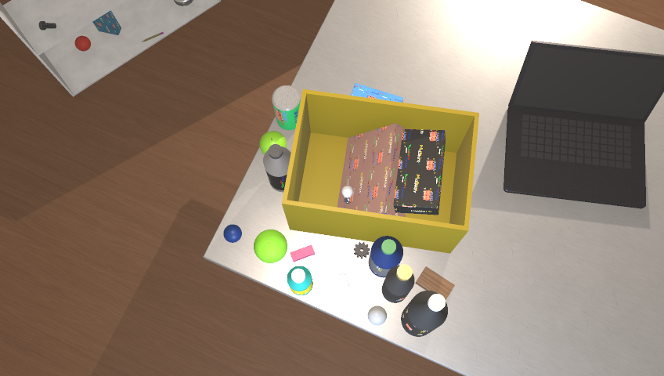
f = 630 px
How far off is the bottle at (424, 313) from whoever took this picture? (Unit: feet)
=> 4.0 feet.
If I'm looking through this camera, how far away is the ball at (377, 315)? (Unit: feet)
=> 4.6 feet.
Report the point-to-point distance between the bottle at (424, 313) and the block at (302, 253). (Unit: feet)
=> 1.2 feet.
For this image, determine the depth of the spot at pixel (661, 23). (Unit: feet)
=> 8.5 feet.
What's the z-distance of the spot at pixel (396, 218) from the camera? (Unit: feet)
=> 4.2 feet.
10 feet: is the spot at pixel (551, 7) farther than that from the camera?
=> No.
